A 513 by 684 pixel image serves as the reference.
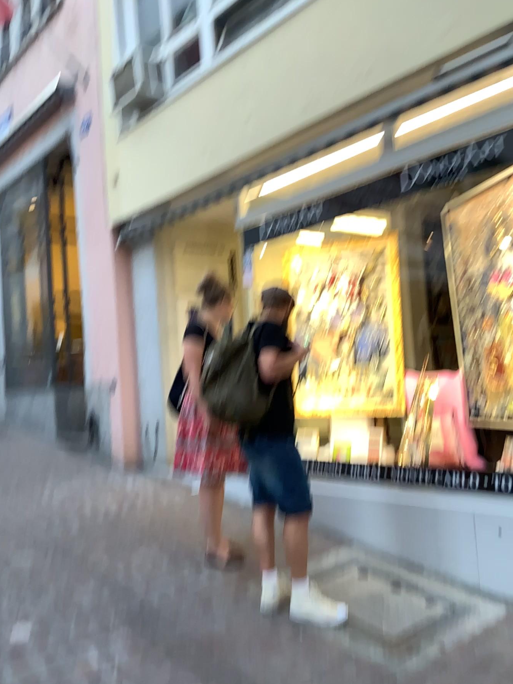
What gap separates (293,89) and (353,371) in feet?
6.93

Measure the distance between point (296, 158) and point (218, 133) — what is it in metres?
0.89

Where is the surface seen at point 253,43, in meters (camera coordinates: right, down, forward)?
(-0.02, -2.15, 4.40)

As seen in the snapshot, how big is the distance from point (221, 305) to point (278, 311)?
0.81m

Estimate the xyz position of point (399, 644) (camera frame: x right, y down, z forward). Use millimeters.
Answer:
(634, 1340, 2720)

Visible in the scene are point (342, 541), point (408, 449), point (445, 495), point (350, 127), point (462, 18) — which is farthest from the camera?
point (408, 449)

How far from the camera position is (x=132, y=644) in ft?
9.36

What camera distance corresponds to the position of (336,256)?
4.86 meters

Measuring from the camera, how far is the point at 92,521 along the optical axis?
399 cm

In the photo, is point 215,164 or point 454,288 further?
point 215,164

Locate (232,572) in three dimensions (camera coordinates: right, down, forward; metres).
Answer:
(-0.13, 1.31, 3.49)

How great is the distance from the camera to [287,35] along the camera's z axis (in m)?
4.13

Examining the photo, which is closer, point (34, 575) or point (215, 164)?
point (34, 575)

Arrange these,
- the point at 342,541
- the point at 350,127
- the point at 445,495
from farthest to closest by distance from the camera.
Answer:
the point at 342,541
the point at 350,127
the point at 445,495

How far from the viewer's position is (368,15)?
3.59 m

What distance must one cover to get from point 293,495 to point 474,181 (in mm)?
1996

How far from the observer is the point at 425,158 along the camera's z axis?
3769 millimetres

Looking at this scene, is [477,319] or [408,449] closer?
[477,319]

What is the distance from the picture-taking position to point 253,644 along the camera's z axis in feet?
9.40

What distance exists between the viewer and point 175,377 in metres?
3.72

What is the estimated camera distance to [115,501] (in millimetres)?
4377

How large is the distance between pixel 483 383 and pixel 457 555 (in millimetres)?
1100

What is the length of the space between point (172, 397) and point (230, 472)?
57 centimetres
